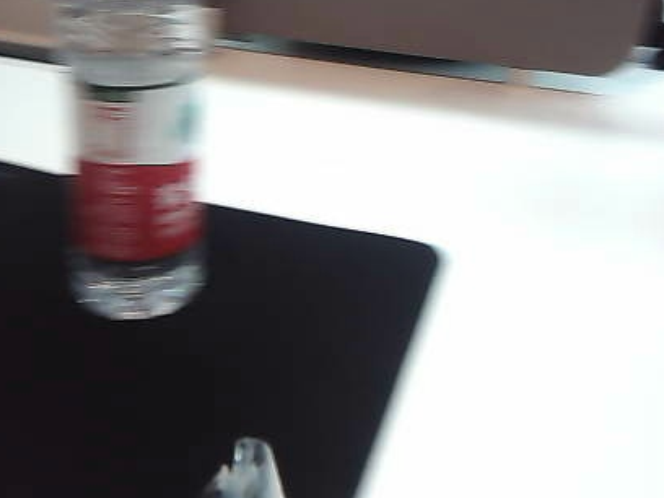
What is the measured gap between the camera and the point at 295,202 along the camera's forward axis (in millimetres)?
511

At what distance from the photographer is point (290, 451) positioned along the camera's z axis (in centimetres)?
31.2

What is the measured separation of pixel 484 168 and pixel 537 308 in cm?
18.4

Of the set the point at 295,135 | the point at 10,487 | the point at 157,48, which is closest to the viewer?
the point at 10,487

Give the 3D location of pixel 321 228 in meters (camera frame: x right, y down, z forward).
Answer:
(-0.007, -0.013, 0.475)

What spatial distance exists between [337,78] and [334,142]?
0.17 m

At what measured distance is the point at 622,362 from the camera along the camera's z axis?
0.38m

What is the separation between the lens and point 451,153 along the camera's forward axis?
0.60 meters

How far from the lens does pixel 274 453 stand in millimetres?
310

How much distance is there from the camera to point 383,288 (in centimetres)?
42.0

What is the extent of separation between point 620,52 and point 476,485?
0.53 meters

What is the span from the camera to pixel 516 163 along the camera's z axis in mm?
588

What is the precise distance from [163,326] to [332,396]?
97mm

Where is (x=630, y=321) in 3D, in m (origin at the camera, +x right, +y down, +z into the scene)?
(0.162, 0.039, 0.413)

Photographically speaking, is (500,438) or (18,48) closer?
(500,438)

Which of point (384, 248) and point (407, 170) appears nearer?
point (384, 248)

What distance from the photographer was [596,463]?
0.32m

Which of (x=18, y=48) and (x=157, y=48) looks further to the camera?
(x=18, y=48)

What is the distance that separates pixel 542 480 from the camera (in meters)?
0.31

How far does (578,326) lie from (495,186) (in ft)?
0.55

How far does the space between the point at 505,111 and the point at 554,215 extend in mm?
201

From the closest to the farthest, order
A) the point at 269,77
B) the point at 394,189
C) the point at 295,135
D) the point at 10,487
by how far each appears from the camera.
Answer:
the point at 10,487, the point at 394,189, the point at 295,135, the point at 269,77

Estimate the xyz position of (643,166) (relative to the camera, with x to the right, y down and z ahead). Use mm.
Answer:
(246, -65, 594)
